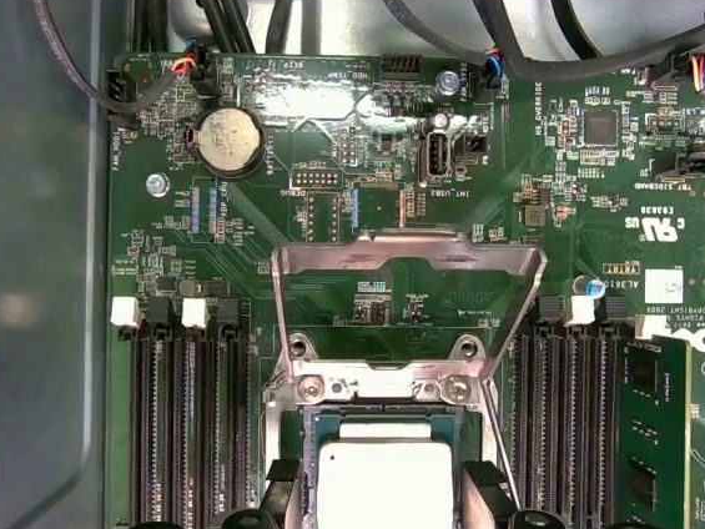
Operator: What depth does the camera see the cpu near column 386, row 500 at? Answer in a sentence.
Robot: It's 14.7 centimeters away.
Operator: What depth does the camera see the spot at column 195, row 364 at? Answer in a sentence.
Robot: It's 15.6 centimeters away.
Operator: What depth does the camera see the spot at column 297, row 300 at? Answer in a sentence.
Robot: It's 16.1 centimeters away.
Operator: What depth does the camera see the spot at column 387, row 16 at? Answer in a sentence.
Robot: It's 17.8 centimeters away.
